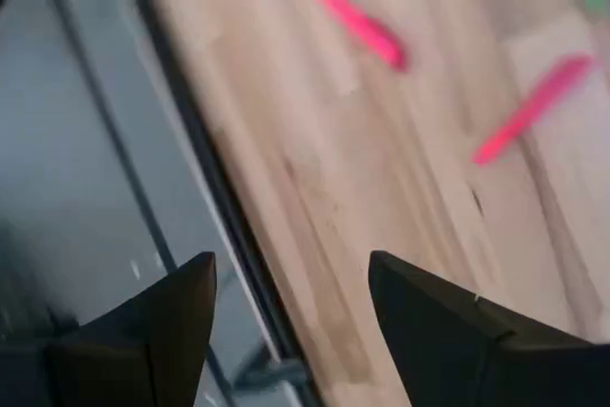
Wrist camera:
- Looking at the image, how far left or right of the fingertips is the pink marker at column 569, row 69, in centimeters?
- Right by 19.1 cm
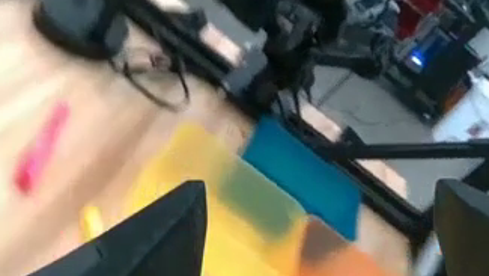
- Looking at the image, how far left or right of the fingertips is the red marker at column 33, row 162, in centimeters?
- Left by 25.3 cm
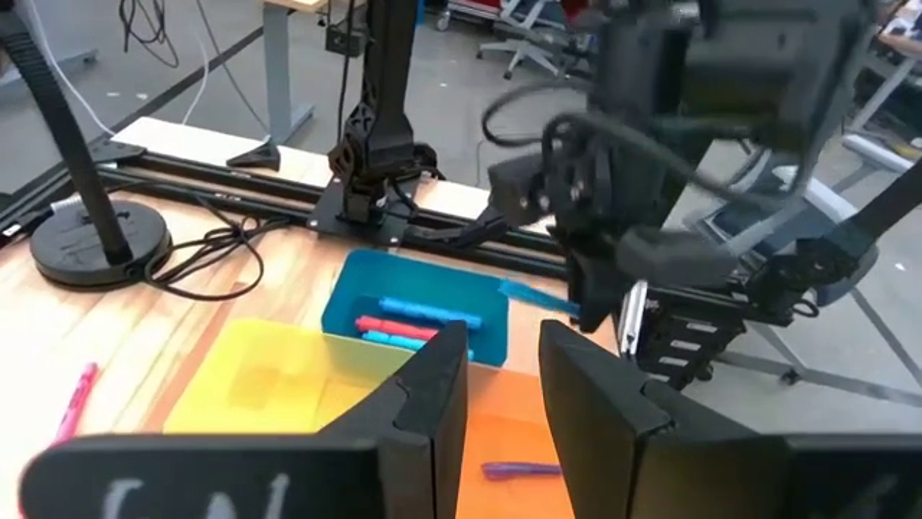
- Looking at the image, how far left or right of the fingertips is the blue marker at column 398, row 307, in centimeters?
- Left by 8.8 cm
